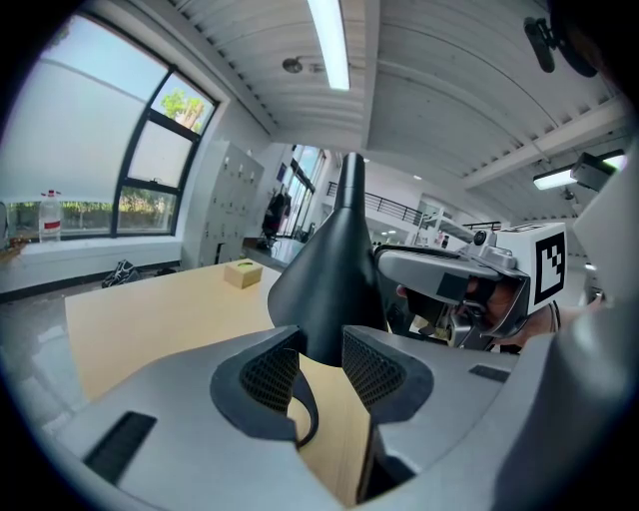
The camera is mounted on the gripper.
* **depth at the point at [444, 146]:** 149.9cm
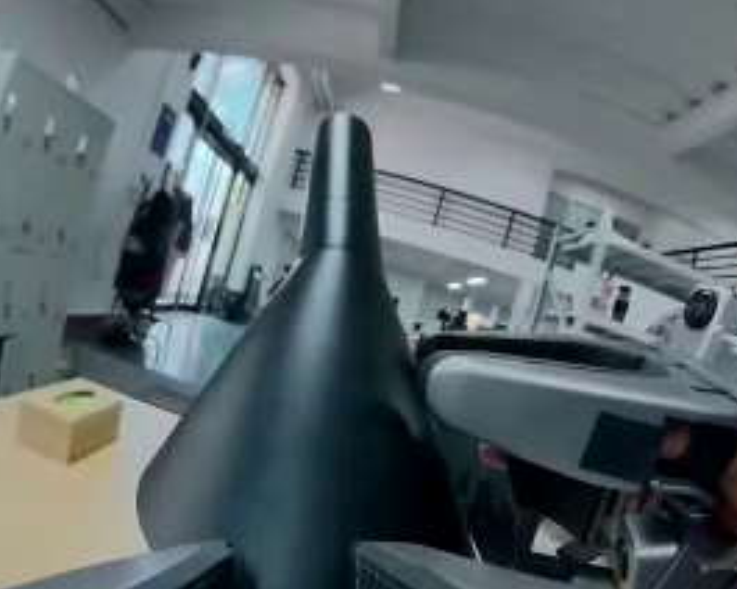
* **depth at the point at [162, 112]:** 333.4cm
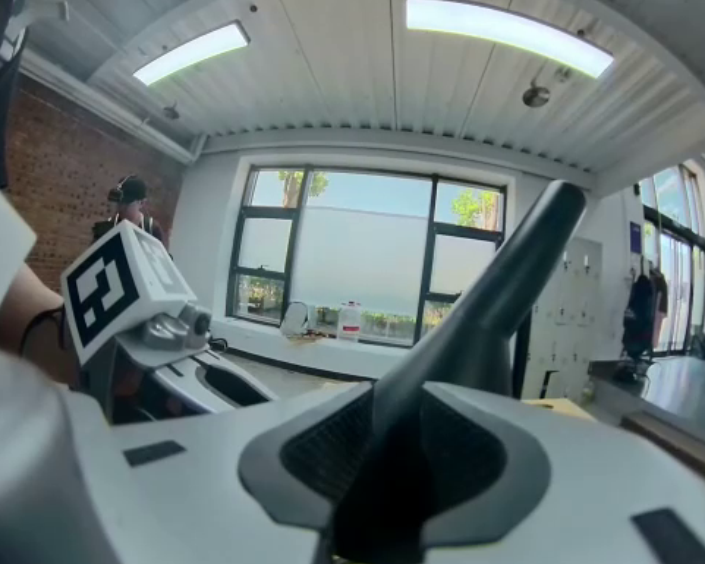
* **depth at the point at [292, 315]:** 265.9cm
